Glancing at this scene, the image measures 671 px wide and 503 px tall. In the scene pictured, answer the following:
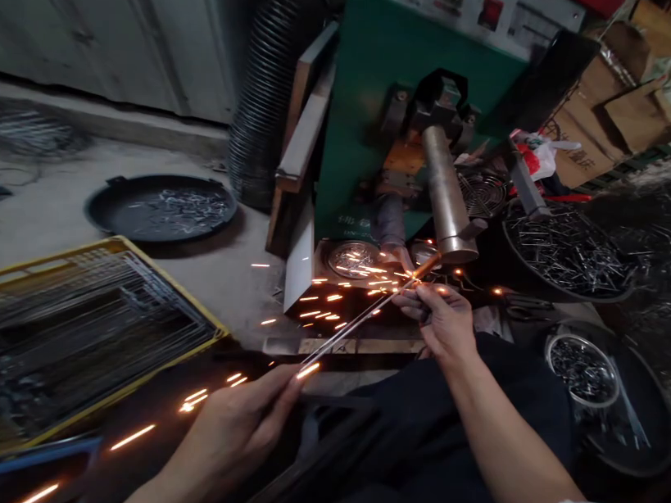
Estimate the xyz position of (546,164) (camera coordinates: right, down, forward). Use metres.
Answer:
(0.542, -0.299, 0.519)

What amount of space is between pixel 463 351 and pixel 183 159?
59.47 inches

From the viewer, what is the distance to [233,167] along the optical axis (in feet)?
3.526

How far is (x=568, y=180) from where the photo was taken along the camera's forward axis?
0.778m

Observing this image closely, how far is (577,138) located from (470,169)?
672mm

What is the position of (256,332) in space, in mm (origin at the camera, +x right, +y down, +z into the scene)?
(-227, 342, 990)

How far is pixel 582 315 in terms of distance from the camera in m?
0.656

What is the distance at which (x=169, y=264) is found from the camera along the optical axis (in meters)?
1.202

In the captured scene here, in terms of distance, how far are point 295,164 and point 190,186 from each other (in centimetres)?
107.2

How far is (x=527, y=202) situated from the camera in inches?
13.73

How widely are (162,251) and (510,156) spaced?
4.187 feet

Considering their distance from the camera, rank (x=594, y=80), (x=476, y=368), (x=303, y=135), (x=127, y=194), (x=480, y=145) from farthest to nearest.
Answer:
(x=127, y=194)
(x=594, y=80)
(x=480, y=145)
(x=303, y=135)
(x=476, y=368)

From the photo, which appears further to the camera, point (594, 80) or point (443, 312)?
point (594, 80)

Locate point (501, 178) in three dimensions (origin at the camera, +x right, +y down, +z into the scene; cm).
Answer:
(37.7, -22.2, 49.4)

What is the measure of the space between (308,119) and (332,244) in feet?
1.962

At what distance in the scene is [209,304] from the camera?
3.532 feet

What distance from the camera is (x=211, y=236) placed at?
1195mm

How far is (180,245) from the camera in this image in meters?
1.229

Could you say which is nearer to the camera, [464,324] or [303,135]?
[464,324]

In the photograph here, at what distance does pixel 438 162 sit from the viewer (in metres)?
0.312

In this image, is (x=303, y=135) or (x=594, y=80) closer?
(x=303, y=135)

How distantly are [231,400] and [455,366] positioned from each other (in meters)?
0.221

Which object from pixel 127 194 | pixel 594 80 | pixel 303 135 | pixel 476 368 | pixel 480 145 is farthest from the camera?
pixel 127 194
